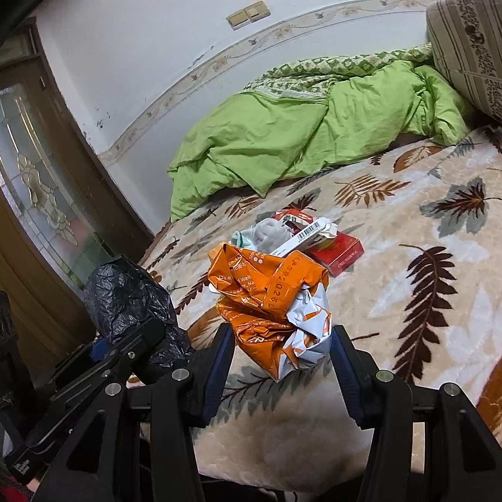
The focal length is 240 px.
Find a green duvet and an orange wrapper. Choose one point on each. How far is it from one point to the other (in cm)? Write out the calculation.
Green duvet: at (309, 116), depth: about 57.0 cm
Orange wrapper: at (272, 300), depth: about 12.4 cm
Offset in the image plane: about 45.1 cm
Depth offset = 57.0 - 12.4 = 44.6 cm
Distance = sqrt(offset in the image plane^2 + depth offset^2) = sqrt(45.1^2 + 44.6^2) = 63.4 cm
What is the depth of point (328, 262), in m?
0.299
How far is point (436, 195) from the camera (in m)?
0.316
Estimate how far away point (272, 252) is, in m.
0.315
